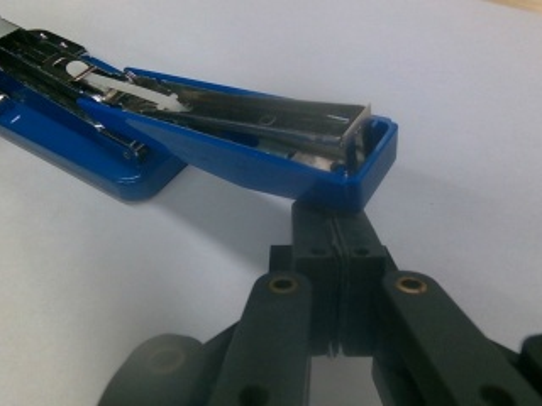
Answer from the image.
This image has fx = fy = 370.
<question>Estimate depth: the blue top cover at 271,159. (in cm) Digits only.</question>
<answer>8.6</answer>
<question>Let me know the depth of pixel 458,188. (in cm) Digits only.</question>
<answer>14.0</answer>
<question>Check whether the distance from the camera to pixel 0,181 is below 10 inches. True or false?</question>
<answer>true</answer>
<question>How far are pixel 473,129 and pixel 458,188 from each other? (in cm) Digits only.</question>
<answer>3.7</answer>
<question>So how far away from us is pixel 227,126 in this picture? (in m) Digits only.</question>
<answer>0.095</answer>
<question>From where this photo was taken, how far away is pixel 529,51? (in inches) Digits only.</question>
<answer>7.5</answer>
